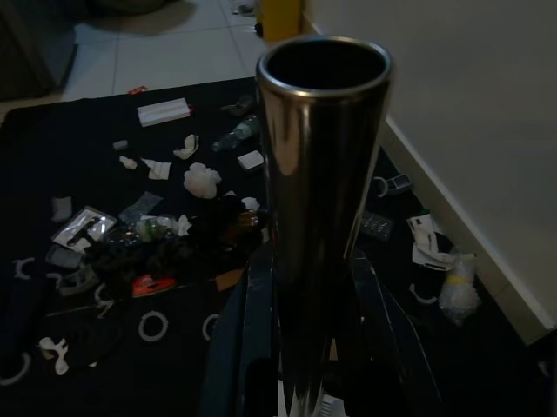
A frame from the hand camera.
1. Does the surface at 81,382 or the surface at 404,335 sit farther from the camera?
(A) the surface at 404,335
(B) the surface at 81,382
B
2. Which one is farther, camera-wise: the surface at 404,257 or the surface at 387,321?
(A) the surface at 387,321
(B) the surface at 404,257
B
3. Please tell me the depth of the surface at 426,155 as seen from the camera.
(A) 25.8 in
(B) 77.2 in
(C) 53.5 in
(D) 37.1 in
D
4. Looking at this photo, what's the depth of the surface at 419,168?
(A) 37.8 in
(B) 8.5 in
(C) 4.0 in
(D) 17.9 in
A
